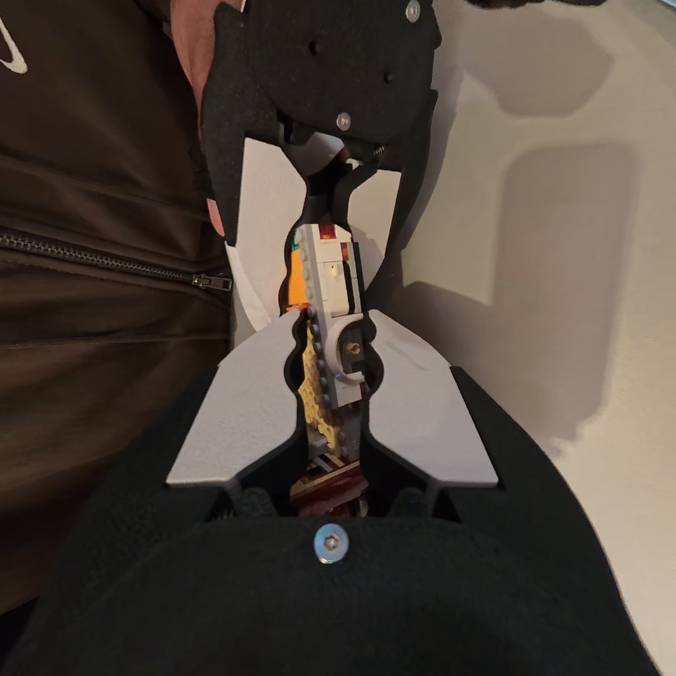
Measured from the camera, the closer of the surface at 38,86 and the pale worktop @ 602,324 is the pale worktop @ 602,324.
Relative to the camera, the surface at 353,484 sits at a depth of 13.9 cm.
Taking depth into account, the surface at 640,435 and the pale worktop @ 602,324 are 5.0 cm apart.
The depth of the surface at 640,435 is 13.0 cm.
Measured in 3D, the distance from the surface at 279,158 to the surface at 38,86 is 15.5 cm.
